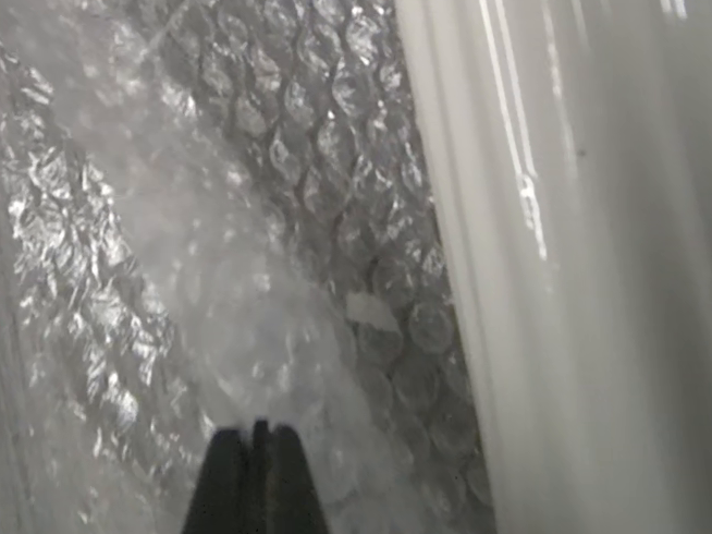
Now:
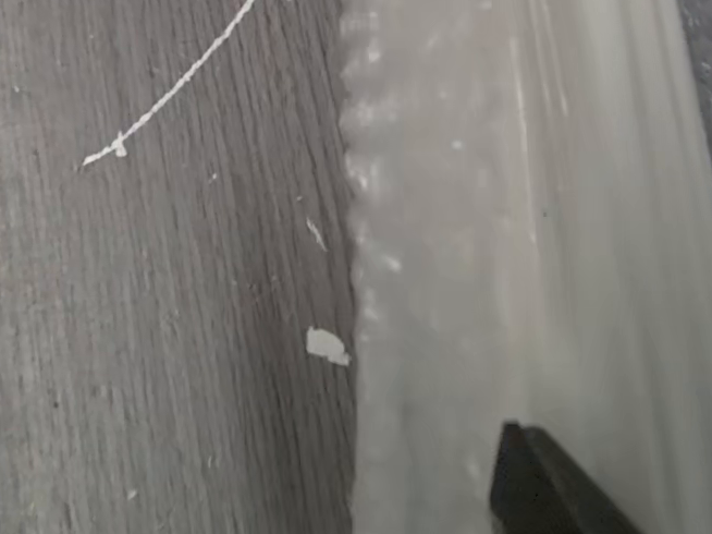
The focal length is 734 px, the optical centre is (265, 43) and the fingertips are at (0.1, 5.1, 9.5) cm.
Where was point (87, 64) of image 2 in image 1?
[66, 9]
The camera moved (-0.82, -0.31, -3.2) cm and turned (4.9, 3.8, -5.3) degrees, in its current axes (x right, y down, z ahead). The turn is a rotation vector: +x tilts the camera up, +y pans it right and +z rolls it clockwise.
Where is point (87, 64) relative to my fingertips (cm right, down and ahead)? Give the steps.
Same point in image 1: (66, 9)
Lens distortion: small
Corrected for the turn = (66, 9) rotated by (-4.9, -3.8, 5.3) degrees = (14, 51)
Parallax in x = 14 - 87 = -73 px
Pixels from centre = 14 - 265 = -251 px
Depth = (focal length * move right - pixels from centre * move ahead) / parallax = (734 * (-0.82) - (-251) * (-3.2)) / (-73) = (-601.88 - 803.2) / (-73) = -1405.08 / (-73) = 19.2 cm
Right of the camera = (x - centre x) * depth / focal length = (87 - 265) * 19.2 / 734 = -4.7 cm
Down from the camera = (y - centre y) * depth / focal length = (64 - 43) * 19.2 / 734 = 0.5 cm
Offset = (right, down, depth) - fingertips = (-4.7, 0.5, 19.2) - (0.1, 5.1, 9.5) = (-4.8, -4.6, 9.7) cm
Between the fingers? no
